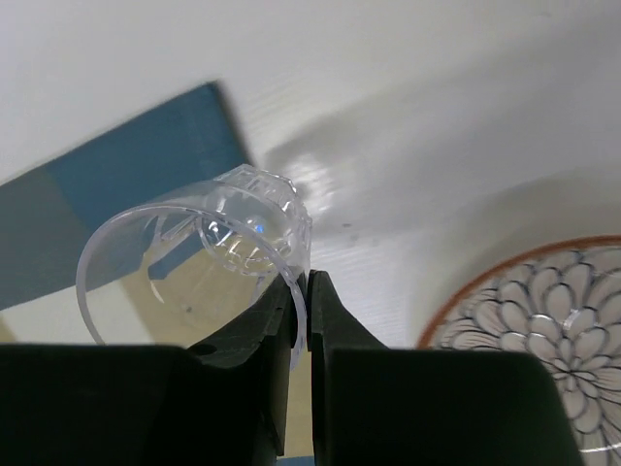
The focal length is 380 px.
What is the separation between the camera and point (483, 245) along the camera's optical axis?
23.3cm

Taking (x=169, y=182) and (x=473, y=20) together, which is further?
(x=169, y=182)

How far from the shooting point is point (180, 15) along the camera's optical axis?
8.98 inches

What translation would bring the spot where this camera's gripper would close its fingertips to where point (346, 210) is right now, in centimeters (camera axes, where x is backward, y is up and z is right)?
(-9.5, 3.2, 2.4)

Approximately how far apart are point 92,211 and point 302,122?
0.573 ft

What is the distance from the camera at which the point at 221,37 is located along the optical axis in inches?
8.95

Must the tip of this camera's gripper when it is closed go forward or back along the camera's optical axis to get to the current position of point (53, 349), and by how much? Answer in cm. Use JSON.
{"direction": "back", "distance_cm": 11.5}

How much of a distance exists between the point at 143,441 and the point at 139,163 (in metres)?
0.27

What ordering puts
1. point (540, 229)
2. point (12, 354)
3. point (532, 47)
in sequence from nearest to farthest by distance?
point (12, 354), point (532, 47), point (540, 229)

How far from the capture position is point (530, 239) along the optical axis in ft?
0.74

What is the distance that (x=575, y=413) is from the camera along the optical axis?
0.798ft

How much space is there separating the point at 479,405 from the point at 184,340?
304 millimetres

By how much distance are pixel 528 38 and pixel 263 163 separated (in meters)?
0.16

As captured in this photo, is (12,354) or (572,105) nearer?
(12,354)

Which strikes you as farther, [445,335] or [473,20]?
[445,335]

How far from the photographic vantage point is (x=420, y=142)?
8.77 inches

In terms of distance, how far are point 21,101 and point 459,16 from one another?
0.965ft

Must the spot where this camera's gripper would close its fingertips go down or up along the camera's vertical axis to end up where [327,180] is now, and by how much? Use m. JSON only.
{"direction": "up", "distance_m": 0.051}

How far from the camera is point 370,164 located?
0.764ft

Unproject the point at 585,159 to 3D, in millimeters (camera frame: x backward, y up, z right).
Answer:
(-208, 39, 147)

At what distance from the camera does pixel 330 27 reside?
0.21m

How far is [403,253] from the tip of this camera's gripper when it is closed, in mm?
113

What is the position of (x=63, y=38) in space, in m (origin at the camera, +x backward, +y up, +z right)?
(-0.247, 0.126, -0.168)

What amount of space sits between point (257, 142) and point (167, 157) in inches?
2.59

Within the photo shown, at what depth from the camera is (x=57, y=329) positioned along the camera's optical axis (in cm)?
32.7

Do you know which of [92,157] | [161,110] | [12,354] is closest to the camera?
[12,354]

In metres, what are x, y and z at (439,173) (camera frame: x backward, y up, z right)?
(-0.226, 0.034, 0.071)
